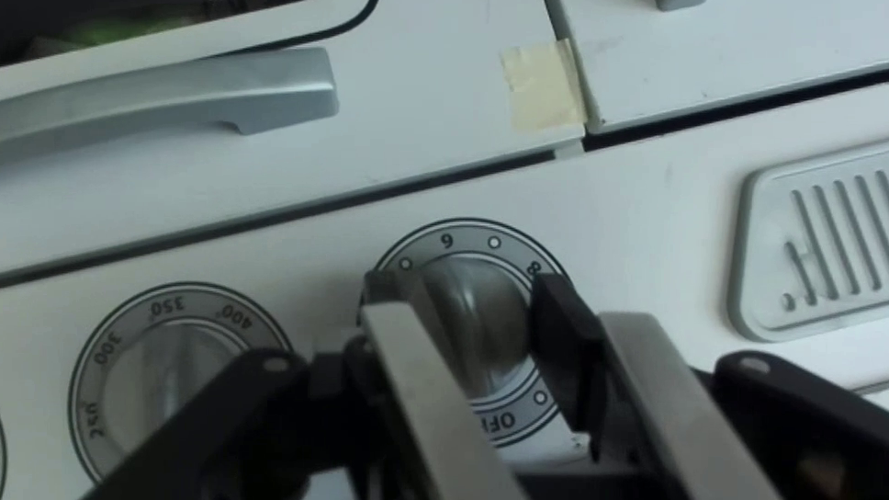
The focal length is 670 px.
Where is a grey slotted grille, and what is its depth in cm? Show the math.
Pixel: (847, 236)
Edges: (814, 159), (851, 313)
Span in pixels = sqrt((851 - 814)^2 + (313 - 159)^2) = 158 px
Physical span: about 4.0 cm
Depth = focal length * physical span / span in pixels = 670 * 4.0 / 158 = 17.0 cm
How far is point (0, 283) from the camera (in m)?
0.174
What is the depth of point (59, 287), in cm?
17.1
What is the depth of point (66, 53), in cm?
18.2
